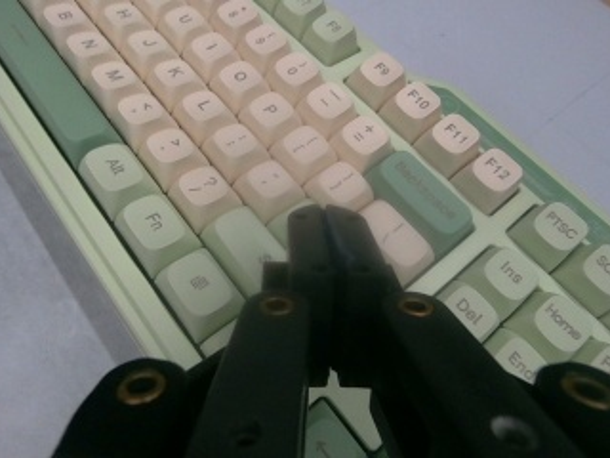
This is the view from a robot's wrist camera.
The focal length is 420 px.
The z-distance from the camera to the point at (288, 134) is 0.143 metres.
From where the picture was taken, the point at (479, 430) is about 0.049 metres away.
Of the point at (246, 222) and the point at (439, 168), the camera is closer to the point at (246, 222).
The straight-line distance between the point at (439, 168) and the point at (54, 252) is 0.137 metres.
